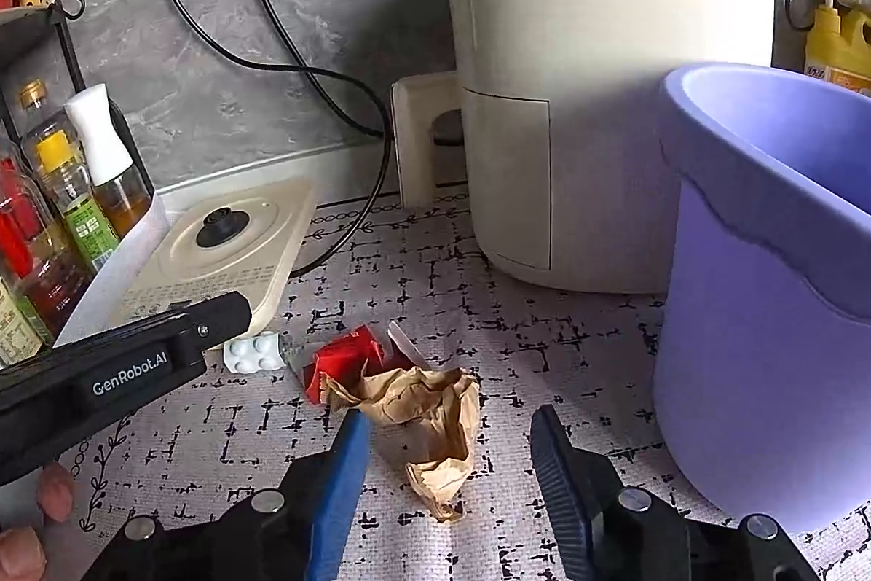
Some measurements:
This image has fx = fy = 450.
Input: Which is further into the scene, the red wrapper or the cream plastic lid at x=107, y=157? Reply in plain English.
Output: The cream plastic lid.
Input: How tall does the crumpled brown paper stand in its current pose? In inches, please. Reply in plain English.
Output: Its top is 1.5 in up.
